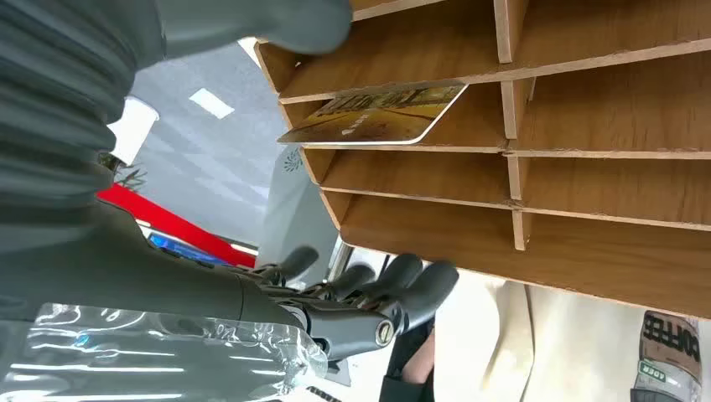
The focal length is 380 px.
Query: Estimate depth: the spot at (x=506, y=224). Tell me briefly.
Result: Estimated at 183mm.
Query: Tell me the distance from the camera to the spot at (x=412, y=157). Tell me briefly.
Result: Looks like 190mm.
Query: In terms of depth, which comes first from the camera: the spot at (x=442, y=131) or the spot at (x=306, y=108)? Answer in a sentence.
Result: That would be the spot at (x=442, y=131).
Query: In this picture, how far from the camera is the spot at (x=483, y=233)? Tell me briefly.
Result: Roughly 185mm from the viewpoint.
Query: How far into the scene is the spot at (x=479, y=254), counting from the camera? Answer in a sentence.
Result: I'd say 179mm.
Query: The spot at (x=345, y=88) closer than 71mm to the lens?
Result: no
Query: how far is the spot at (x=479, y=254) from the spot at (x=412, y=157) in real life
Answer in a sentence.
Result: They're about 57mm apart.
